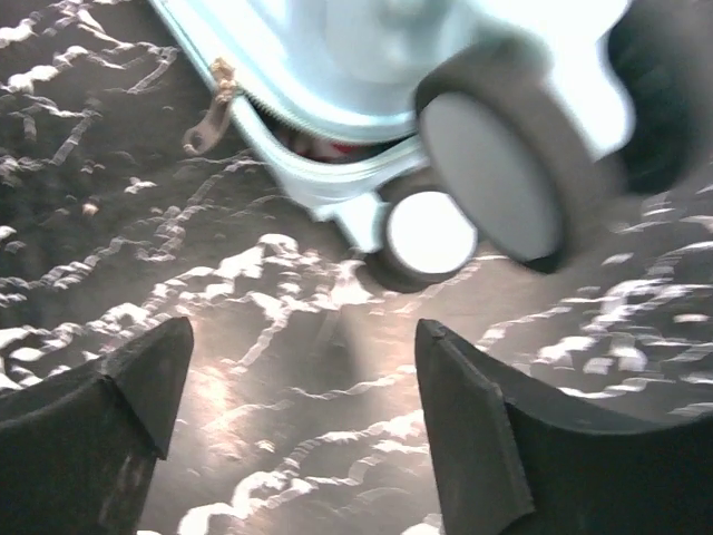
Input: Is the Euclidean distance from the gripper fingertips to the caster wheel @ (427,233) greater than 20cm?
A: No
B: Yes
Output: A: No
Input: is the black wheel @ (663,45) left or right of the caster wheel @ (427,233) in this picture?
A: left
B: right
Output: B: right
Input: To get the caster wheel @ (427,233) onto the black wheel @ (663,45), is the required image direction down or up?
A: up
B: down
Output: A: up
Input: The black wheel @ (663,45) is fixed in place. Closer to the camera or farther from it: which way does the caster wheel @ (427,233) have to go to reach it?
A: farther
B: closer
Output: B: closer
